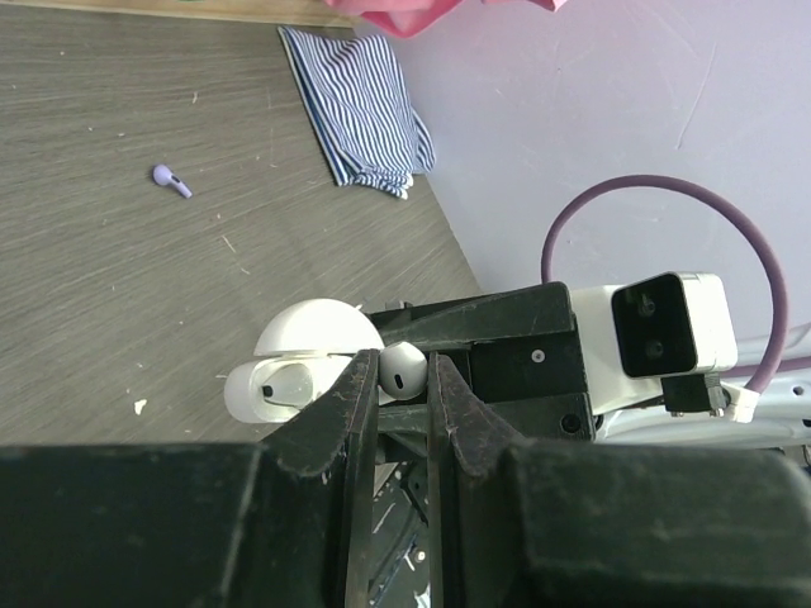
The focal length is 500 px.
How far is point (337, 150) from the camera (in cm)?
55.3
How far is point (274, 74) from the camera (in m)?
0.525
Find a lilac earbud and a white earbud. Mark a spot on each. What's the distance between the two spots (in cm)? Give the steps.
Lilac earbud: pixel (161, 174), depth ≈ 37.7 cm
White earbud: pixel (403, 366), depth ≈ 14.2 cm
Difference in the image plane ≈ 22.0 cm
Depth difference = 37.7 - 14.2 = 23.5 cm
Straight-line distance = √(difference in the image plane² + depth difference²) = √(22.0² + 23.5²) = 32.2 cm
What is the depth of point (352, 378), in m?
0.118
